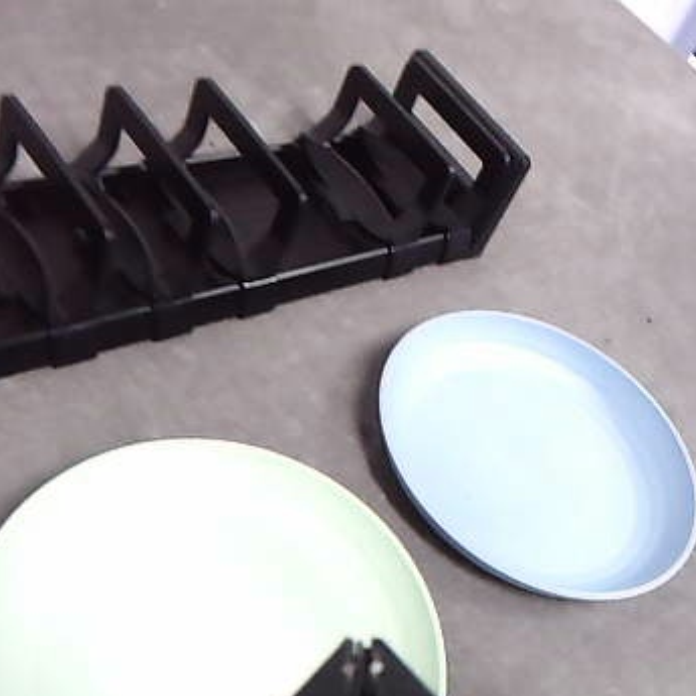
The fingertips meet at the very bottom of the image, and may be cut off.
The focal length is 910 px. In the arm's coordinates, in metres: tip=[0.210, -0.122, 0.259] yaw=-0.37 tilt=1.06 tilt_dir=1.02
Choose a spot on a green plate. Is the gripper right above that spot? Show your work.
Green plate: at (198, 628)
Spot straight below the gripper: below the picture
Offset right in the picture ≈ 0.001 m
Offset up in the picture ≈ 0.140 m
Picture right, in the arm's axes = (cos(yaw), sin(yaw)) = (cos(-0.37), sin(-0.37)) = (0.932, -0.362)
Picture up, in the arm's axes = (-sin(yaw), cos(yaw)) = (0.362, 0.932)
Move = offset right * picture right + offset up * picture up = 0.001 * (0.932, -0.362) + 0.140 * (0.362, 0.932) = (0.052, 0.130) m
Goal = tip + move = (0.210, -0.122) + (0.052, 0.130) = (0.262, 0.008) m
Distance to move = sqrt(0.052^2 + 0.130^2) = 0.140 m
Lined up (within 0.02 m)? 0.140 >= 0.02, so no
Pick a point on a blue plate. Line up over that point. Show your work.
Blue plate: at (541, 454)
Spot straight below the gripper: below the picture
Offset right in the picture ≈ 0.189 m
Offset up in the picture ≈ 0.292 m
Picture right, in the arm's axes = (cos(yaw), sin(yaw)) = (cos(-0.37), sin(-0.37)) = (0.932, -0.362)
Picture up, in the arm's axes = (-sin(yaw), cos(yaw)) = (0.362, 0.932)
Move = offset right * picture right + offset up * picture up = 0.189 * (0.932, -0.362) + 0.292 * (0.362, 0.932) = (0.282, 0.204) m
Goal = tip + move = (0.210, -0.122) + (0.282, 0.204) = (0.492, 0.082) m
Distance to move = sqrt(0.282^2 + 0.204^2) = 0.348 m
Already lined up (within 0.02 m)? 0.348 >= 0.02, so no
